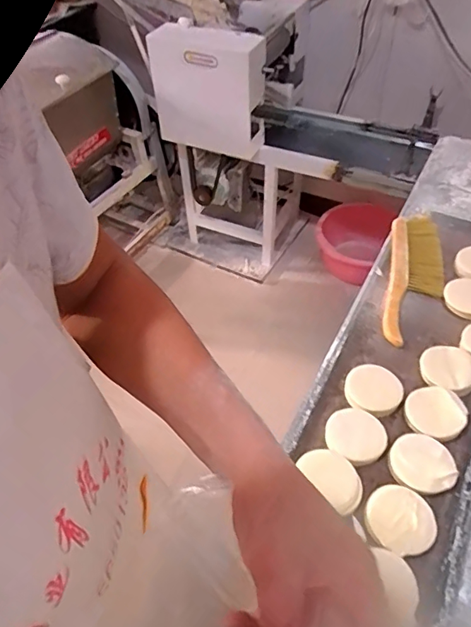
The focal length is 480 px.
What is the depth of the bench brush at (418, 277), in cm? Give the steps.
Edge pixels: (416, 215), (401, 346)
True size across the view ~ 26.3 cm
Apparent size = sqrt((416 - 401)**2 + (346 - 215)**2) = 132 px
Distance = focal length * true size / apparent size = 480 * 26.3 / 132 = 95.6 cm
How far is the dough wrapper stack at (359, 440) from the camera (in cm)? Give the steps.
Edge pixels: (324, 436), (387, 436)
True size across the view ~ 9.6 cm
Apparent size = 387 - 324 = 63 px
Distance = focal length * true size / apparent size = 480 * 9.6 / 63 = 73.1 cm
